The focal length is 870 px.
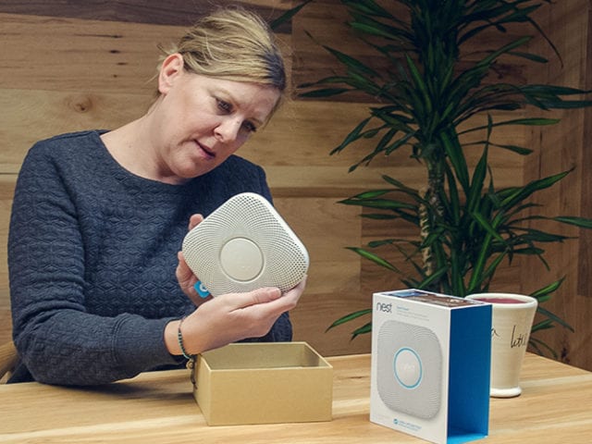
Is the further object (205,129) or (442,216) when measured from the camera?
(442,216)

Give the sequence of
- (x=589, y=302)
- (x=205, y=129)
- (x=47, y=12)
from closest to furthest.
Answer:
(x=205, y=129), (x=47, y=12), (x=589, y=302)

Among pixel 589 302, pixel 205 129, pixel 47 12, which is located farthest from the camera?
pixel 589 302

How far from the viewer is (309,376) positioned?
124cm

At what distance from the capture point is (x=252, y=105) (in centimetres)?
167

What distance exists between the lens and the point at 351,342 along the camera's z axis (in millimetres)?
3105

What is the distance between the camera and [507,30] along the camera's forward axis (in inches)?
127

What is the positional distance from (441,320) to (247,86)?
0.68m

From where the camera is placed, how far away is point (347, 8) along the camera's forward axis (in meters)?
2.94

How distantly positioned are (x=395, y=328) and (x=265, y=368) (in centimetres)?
20

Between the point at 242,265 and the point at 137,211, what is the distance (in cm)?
54

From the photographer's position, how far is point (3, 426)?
1.19 m

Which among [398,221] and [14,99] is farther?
[398,221]

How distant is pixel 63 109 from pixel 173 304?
1.11 metres

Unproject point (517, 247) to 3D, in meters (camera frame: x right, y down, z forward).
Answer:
(0.85, 0.10, 3.33)

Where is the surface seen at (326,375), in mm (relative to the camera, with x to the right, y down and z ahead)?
(44, 219, 1247)

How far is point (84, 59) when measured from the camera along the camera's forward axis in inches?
103

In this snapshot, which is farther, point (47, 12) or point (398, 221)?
point (398, 221)

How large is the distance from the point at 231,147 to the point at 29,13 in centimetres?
114

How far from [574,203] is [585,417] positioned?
190 centimetres

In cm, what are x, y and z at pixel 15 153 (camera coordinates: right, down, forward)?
(-82, -20, 257)

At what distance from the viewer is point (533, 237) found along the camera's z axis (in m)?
2.68

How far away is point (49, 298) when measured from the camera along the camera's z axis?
147cm
